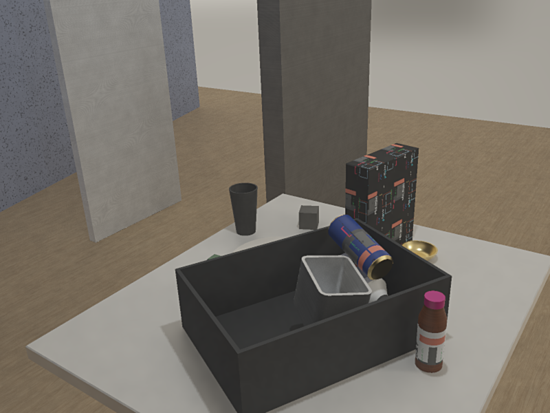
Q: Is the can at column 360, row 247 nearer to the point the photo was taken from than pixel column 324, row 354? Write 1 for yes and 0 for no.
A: 0
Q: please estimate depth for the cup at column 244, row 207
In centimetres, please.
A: 127.7
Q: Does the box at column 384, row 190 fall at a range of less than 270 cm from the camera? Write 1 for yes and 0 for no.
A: 1
